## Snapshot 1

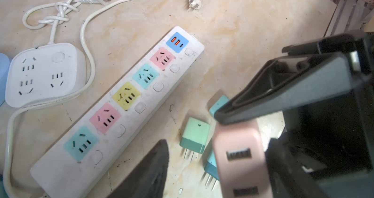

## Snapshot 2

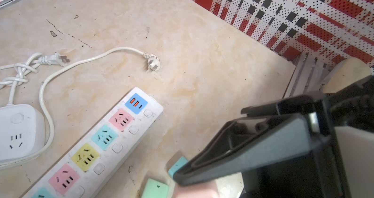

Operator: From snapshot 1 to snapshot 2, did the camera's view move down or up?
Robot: Up
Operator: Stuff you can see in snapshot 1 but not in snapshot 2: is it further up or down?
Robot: Down
